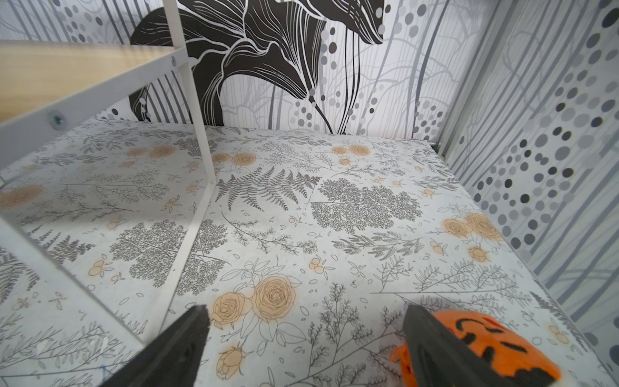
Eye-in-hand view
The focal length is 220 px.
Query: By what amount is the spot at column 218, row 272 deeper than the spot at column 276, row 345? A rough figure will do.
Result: 2in.
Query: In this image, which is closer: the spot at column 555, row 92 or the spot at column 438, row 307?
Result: The spot at column 438, row 307.
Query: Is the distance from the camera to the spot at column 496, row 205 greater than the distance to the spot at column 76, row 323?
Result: Yes.
